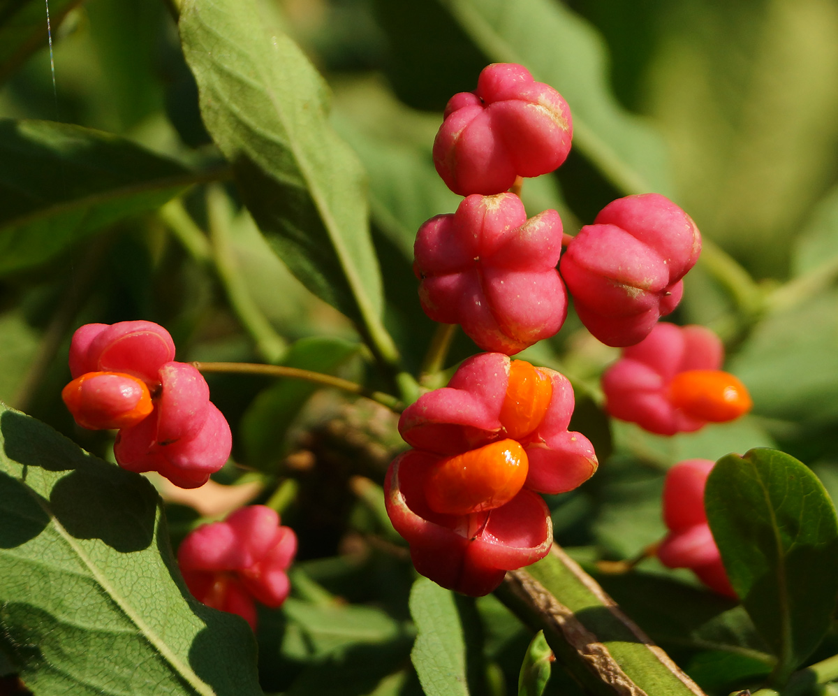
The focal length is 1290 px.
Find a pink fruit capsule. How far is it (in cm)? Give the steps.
Position in the image: (493, 272)
Edges: (439, 215), (553, 335)
Size in the image = √((553 - 439)² + (335 - 215)²) = 166 px
Physical size ≈ 1.3 cm
Depth = focal length · physical size / size in the image = 1290 · 1.3 / 166 = 10.1 cm
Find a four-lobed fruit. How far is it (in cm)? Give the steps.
Position in the image: (485, 470)
Edges: (438, 583), (531, 365)
Size in the image = √((531 - 438)² + (583 - 365)²) = 237 px
Physical size ≈ 1.8 cm
Depth = focal length · physical size / size in the image = 1290 · 1.8 / 237 = 9.8 cm
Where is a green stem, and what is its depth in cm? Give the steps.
Position in the image: (301, 374)
Edges: (192, 363), (403, 405)
Size in the image = √((403 - 192)² + (405 - 363)²) = 215 px
Physical size ≈ 2.0 cm
Depth = focal length · physical size / size in the image = 1290 · 2.0 / 215 = 12.0 cm
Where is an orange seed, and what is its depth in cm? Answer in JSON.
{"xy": [477, 479], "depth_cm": 9.7}
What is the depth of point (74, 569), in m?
0.106
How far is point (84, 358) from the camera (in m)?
0.104
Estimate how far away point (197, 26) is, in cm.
11.3
